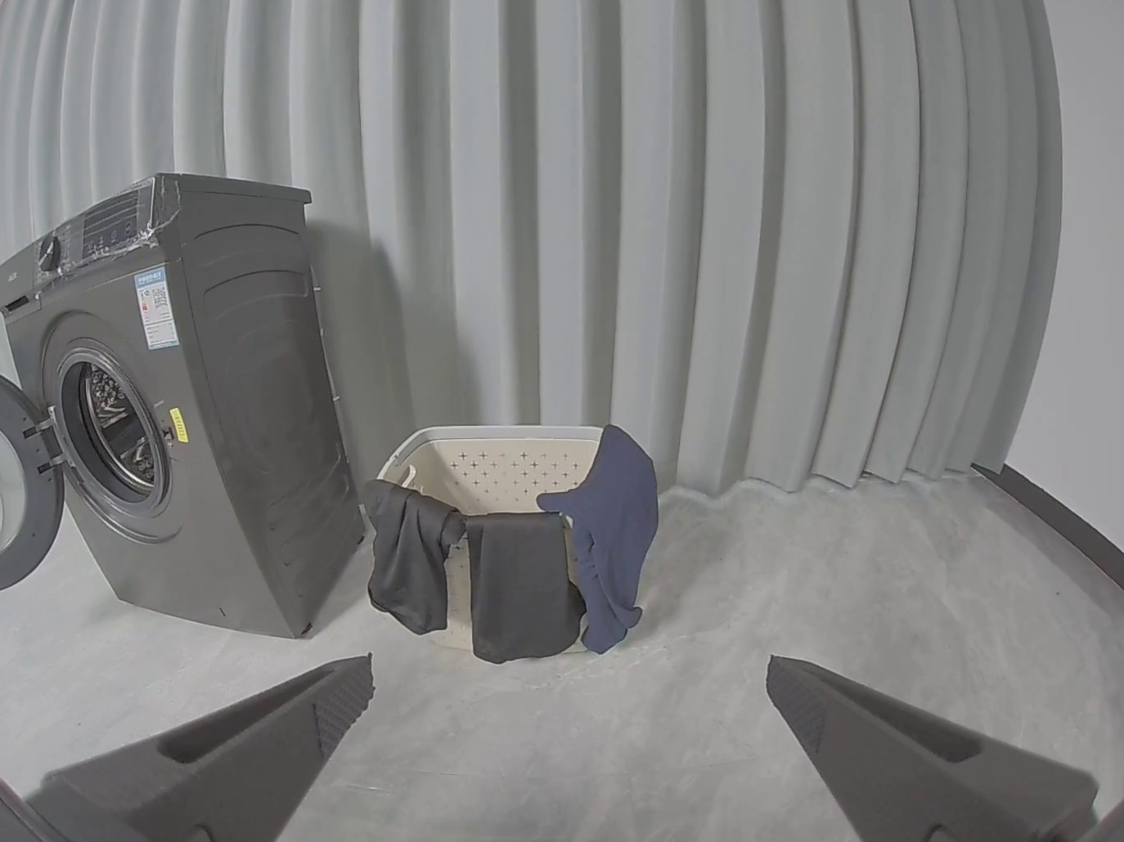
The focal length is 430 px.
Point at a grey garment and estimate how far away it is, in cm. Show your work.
Pixel: (528, 612)
Endpoints: (470, 589), (573, 584)
Size in pixels = √((573 - 470)² + (589 - 584)²) = 103 px
Actual size ≈ 15.1 cm
Depth = focal length · actual size / size in pixels = 430 · 15.1 / 103 = 63.0 cm
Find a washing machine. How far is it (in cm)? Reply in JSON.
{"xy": [168, 407], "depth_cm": 50.4}
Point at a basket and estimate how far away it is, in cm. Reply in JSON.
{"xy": [473, 468], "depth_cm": 84.3}
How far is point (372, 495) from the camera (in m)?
0.59
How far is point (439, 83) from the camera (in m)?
0.78
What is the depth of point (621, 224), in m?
0.95
